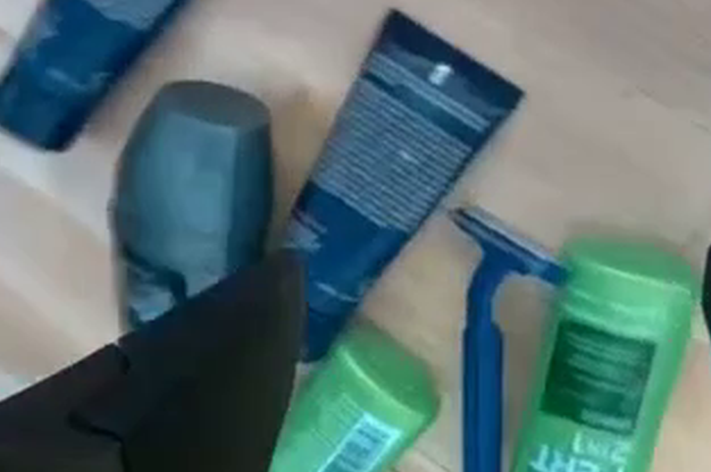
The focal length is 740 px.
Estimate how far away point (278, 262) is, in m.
0.101
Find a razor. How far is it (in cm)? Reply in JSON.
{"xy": [484, 368], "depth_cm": 20.9}
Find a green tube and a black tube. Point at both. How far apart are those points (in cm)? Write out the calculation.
Green tube: pixel (591, 405), depth ~ 19.6 cm
Black tube: pixel (387, 166), depth ~ 21.1 cm
Offset in the image plane ~ 8.4 cm
Depth offset = 21.1 - 19.6 = 1.5 cm
Straight-line distance = sqrt(offset in the image plane**2 + depth offset**2) = sqrt(8.4**2 + 1.5**2) = 8.5 cm
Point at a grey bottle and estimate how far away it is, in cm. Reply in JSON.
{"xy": [189, 187], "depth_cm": 19.9}
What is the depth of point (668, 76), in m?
0.200
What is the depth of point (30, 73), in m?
0.222
